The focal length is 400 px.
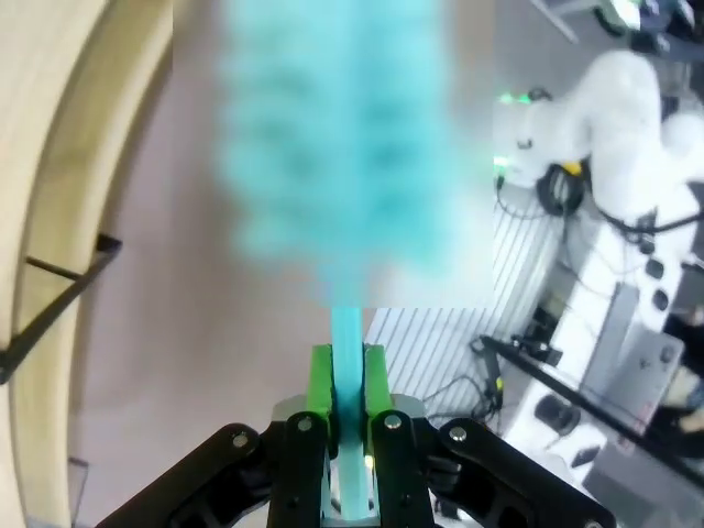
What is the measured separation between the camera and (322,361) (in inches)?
5.28

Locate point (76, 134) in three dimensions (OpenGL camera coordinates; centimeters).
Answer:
(-26.4, 12.9, -30.0)

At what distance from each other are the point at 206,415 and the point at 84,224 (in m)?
0.38

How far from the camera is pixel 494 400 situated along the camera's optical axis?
3.122 feet

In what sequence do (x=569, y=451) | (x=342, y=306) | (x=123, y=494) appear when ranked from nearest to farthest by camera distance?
(x=342, y=306), (x=123, y=494), (x=569, y=451)

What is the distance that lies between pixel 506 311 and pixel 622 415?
1.643 feet

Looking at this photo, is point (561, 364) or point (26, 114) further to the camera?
point (561, 364)

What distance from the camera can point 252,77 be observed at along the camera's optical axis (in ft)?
0.30

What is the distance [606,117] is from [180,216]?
60.9 centimetres

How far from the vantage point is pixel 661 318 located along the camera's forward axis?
1028 mm

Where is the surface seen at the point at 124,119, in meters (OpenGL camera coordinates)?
(-0.215, 0.141, -0.313)

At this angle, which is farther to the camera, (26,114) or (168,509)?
(26,114)

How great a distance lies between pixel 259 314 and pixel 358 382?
0.48 metres

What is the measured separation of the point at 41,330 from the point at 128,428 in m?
0.41

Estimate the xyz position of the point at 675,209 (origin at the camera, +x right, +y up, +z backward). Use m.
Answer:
(0.994, 0.188, -0.939)

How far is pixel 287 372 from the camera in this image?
61.7 cm

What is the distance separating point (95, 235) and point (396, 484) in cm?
37.3

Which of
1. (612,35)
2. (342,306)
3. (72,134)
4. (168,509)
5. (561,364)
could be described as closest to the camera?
(168,509)

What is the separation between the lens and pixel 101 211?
1.083 feet

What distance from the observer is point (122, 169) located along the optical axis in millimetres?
460

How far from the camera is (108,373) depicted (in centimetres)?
51.6

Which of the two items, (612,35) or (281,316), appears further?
(612,35)

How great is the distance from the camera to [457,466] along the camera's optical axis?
0.10 metres
